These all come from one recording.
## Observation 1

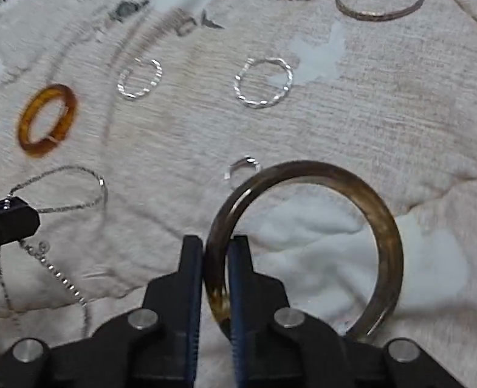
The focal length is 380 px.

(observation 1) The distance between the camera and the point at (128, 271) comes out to 21 cm.
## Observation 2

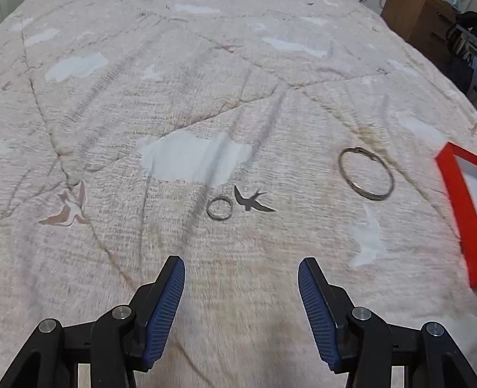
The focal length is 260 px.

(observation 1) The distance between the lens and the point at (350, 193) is 13 cm.
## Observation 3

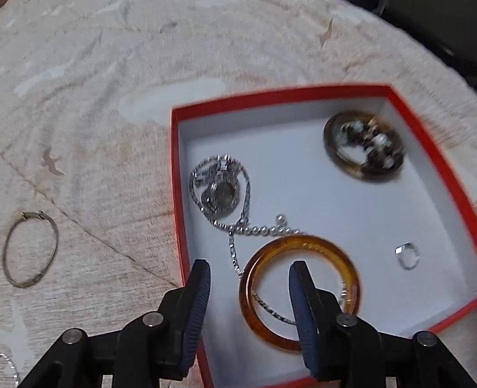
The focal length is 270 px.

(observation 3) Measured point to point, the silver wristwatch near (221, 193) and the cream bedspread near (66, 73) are 32 cm apart.
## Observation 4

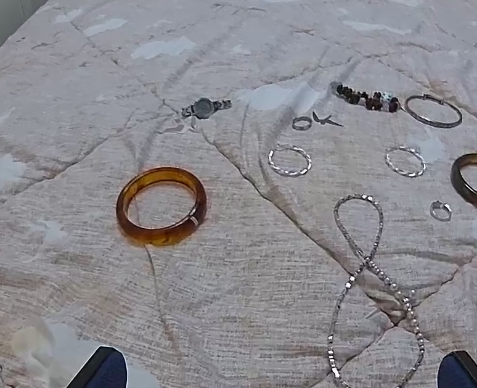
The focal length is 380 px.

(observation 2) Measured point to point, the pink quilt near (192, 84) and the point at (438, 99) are 57 cm apart.
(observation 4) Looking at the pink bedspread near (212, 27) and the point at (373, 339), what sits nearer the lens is the point at (373, 339).
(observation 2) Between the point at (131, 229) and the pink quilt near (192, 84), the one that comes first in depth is the point at (131, 229).
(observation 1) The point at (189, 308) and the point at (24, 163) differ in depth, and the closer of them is the point at (189, 308).
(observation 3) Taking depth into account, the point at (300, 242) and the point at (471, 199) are 17 cm apart.
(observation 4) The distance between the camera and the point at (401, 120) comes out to 38 cm.
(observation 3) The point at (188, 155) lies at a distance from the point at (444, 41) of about 91 cm.
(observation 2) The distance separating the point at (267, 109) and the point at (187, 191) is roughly 14 cm.
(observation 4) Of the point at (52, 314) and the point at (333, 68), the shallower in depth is the point at (52, 314).
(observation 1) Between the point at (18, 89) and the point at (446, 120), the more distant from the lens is the point at (18, 89).
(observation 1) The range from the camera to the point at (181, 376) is 7 cm.
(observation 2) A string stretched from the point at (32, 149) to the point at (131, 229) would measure 15 cm.
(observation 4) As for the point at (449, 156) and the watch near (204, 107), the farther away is the watch near (204, 107).
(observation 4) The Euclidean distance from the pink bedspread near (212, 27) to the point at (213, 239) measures 47 cm.
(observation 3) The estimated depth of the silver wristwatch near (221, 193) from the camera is 20 cm.
